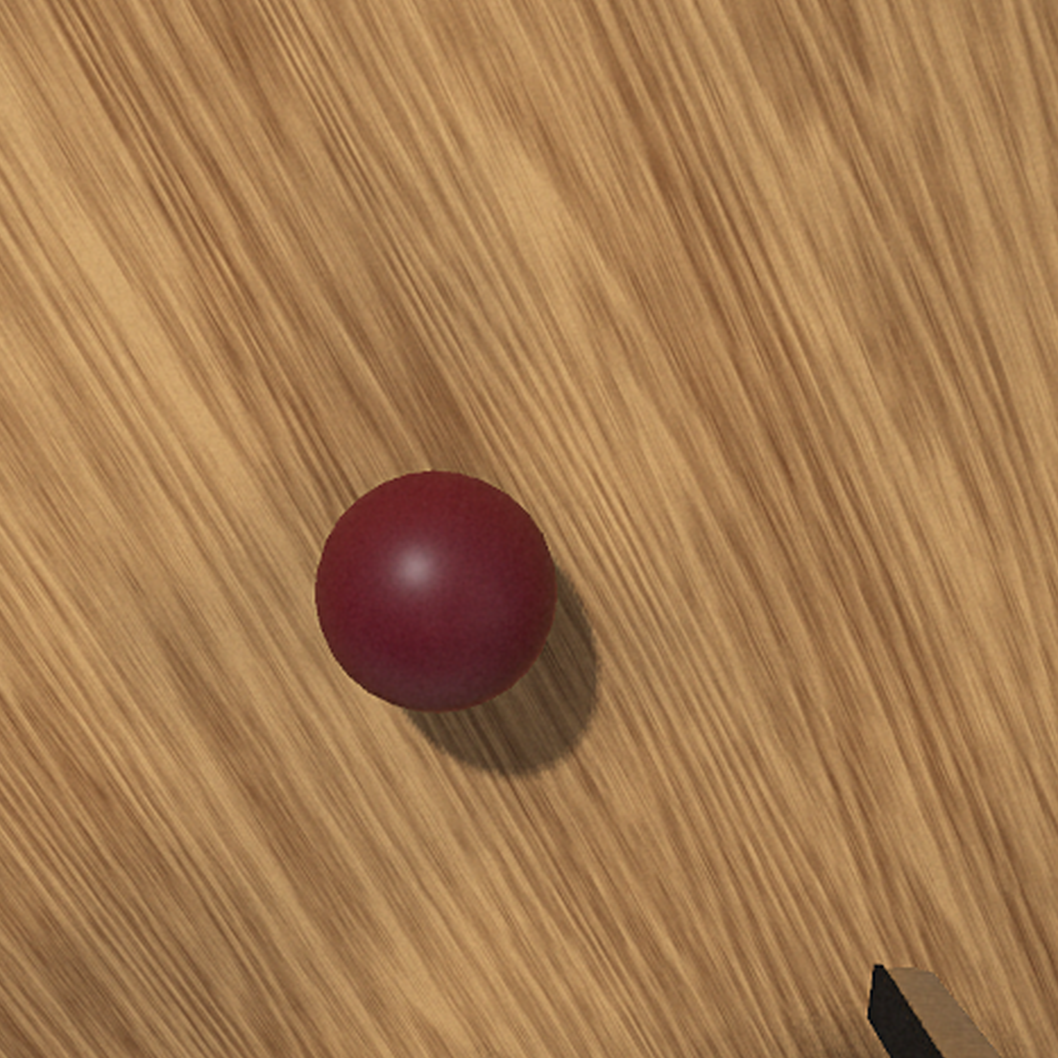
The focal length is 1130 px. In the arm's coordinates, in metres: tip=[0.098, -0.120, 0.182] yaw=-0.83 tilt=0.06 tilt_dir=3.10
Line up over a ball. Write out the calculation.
Ball: pixel (436, 592)
Where the gripper would land: (420, 603)
Offset right in the picture: about 0.003 m
Offset up in the picture: about 0.002 m
Picture right, in the arm's axes = (cos(yaw), sin(yaw)) = (cos(-0.83), sin(-0.83)) = (0.675, -0.738)
Picture up, in the arm's axes = (-sin(yaw), cos(yaw)) = (0.738, 0.675)
Move = offset right * picture right + offset up * picture up = 0.003 * (0.675, -0.738) + 0.002 * (0.738, 0.675) = (0.004, -0.001) m
New position = tip + move = (0.098, -0.120) + (0.004, -0.001) = (0.102, -0.121) m
Length of the move = sqrt(0.004^2 + (-0.001)^2) = 0.004 m
Lined up to begin with (within 0.02 m)? 0.004 < 0.02, so yes
